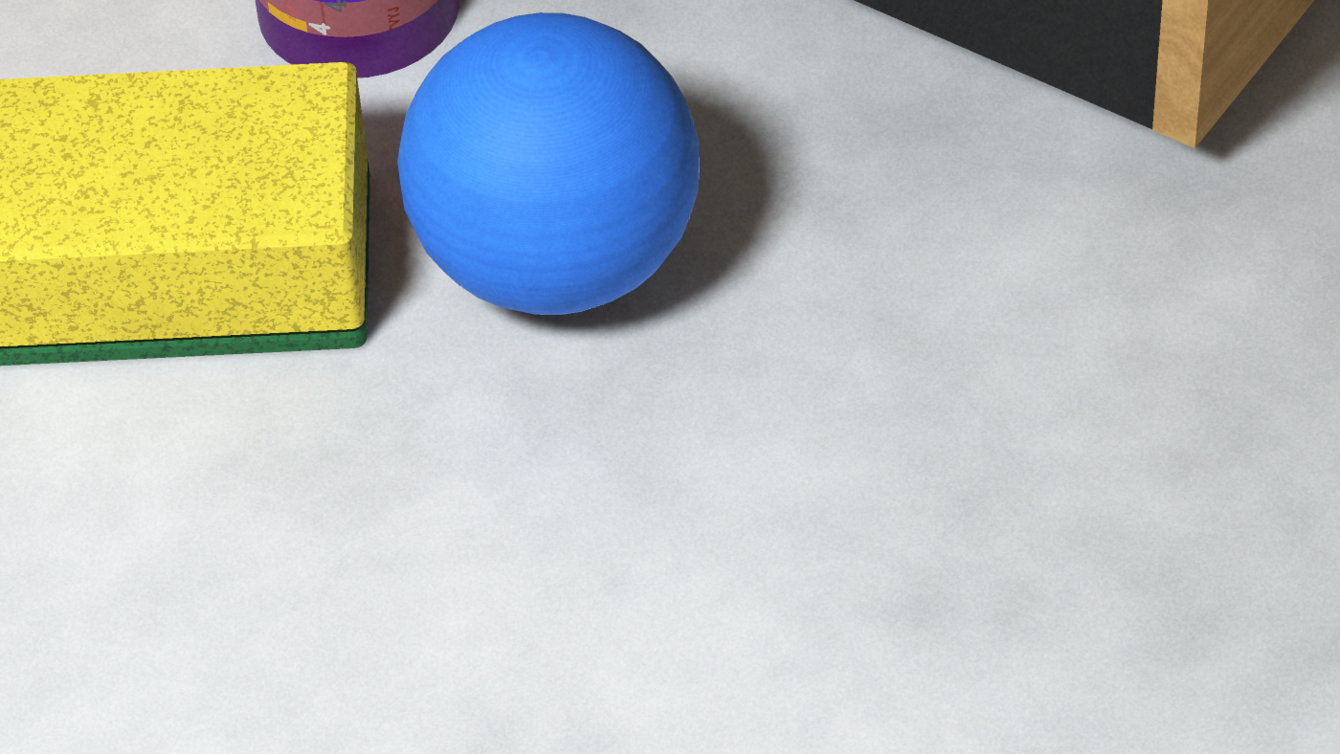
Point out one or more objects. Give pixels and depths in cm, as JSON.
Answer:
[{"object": "ball", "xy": [548, 164], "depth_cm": 93.3}]

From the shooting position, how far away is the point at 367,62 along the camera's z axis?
103.9 centimetres

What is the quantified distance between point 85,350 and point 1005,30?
24.3 cm

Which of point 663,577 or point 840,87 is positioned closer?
point 663,577

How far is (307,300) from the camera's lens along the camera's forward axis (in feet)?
3.172

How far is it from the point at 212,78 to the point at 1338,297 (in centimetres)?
28.0

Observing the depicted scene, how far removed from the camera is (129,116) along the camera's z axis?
98.0 centimetres

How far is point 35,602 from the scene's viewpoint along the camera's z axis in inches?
36.75

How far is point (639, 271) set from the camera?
958mm

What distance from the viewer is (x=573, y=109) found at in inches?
36.84

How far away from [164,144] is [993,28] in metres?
0.210

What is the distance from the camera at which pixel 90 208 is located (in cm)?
96.0

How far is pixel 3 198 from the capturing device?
96.3 centimetres

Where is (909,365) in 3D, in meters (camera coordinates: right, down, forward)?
(0.058, -0.003, 0.972)

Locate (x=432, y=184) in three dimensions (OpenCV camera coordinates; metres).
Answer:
(-0.056, -0.045, 0.946)

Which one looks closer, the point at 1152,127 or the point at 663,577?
the point at 663,577

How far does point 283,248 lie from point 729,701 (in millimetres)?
154
